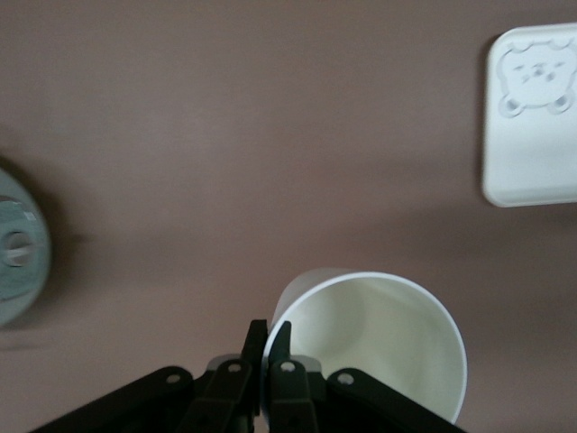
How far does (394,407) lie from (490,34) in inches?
19.48

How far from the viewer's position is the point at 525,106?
1.472 ft

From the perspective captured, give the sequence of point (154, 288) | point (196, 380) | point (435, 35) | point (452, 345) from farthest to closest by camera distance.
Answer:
point (154, 288) → point (435, 35) → point (452, 345) → point (196, 380)

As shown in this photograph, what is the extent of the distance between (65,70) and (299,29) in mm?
301

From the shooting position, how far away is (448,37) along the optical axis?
43.5 centimetres

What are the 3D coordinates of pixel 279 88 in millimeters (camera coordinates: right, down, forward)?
(-16, -168, 446)

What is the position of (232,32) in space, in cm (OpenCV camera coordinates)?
(-7.4, -23.4, 43.2)

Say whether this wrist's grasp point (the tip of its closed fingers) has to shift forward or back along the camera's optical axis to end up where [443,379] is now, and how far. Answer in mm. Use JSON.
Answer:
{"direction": "back", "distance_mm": 23}

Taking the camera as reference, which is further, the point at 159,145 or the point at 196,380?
the point at 159,145

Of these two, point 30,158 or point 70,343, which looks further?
point 70,343

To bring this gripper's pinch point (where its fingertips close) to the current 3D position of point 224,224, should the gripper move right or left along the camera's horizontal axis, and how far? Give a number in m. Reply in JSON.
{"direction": "left", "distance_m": 0.081}

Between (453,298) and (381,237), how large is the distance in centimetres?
14.3

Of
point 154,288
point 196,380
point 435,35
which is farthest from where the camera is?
point 154,288

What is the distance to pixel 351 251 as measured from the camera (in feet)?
1.605

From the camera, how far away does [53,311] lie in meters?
0.505

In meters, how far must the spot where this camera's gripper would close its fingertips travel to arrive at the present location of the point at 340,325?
0.056

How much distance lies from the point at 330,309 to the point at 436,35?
39.9 cm

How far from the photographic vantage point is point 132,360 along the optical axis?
52.2 cm

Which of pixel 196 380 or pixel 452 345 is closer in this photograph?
pixel 196 380

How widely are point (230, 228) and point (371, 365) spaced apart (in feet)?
1.068

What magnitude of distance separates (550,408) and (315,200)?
49.5 cm

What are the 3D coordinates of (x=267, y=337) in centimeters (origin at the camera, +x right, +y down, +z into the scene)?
(-1.0, 4.6, 13.8)

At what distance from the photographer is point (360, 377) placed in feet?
0.362

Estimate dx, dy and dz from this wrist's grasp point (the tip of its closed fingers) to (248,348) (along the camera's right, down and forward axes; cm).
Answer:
(-0.6, -1.3, -3.0)

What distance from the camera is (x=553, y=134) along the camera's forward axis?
0.456 m

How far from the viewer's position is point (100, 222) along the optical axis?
1.571ft

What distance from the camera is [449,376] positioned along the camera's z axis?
0.450 feet
